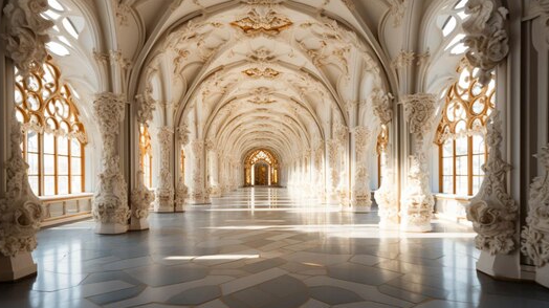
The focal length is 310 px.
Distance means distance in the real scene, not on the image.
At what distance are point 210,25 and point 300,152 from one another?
2228 centimetres

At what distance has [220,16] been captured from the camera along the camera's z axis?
1026cm

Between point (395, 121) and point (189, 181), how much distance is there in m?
13.0

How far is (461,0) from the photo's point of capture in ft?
27.1

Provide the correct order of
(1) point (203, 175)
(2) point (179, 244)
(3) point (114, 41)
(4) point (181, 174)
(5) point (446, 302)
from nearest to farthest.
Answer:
(5) point (446, 302) < (2) point (179, 244) < (3) point (114, 41) < (4) point (181, 174) < (1) point (203, 175)

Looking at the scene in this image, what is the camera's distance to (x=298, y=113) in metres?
24.6

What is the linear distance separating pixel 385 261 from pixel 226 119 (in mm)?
21694

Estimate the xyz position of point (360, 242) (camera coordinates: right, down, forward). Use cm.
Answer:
(182, 188, 662)

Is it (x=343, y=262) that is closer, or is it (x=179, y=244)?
(x=343, y=262)

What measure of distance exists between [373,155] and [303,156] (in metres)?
11.6

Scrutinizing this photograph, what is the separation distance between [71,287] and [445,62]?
1153 centimetres

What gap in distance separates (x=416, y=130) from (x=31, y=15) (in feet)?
26.7

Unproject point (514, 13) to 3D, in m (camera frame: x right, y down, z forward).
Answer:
(3.25, -1.90, 4.42)

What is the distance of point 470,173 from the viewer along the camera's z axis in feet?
35.5

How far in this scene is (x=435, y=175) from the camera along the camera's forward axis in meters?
12.6

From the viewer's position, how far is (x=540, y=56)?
13.7 ft

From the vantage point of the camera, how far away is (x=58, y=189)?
35.6 feet

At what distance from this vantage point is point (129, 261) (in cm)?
499

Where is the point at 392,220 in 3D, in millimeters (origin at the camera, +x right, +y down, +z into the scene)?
(3201, 1822, 8559)

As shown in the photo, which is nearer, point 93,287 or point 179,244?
point 93,287

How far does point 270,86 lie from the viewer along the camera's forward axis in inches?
783

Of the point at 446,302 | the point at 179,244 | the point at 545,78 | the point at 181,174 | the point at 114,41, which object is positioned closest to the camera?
the point at 446,302

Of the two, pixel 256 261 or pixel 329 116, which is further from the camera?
pixel 329 116
